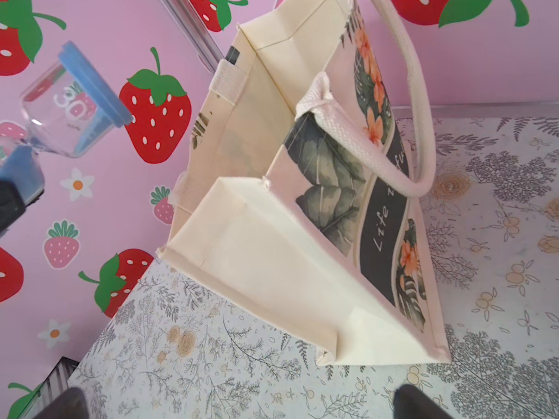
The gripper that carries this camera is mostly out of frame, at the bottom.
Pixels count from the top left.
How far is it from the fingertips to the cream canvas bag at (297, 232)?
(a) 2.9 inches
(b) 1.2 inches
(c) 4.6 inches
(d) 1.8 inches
c
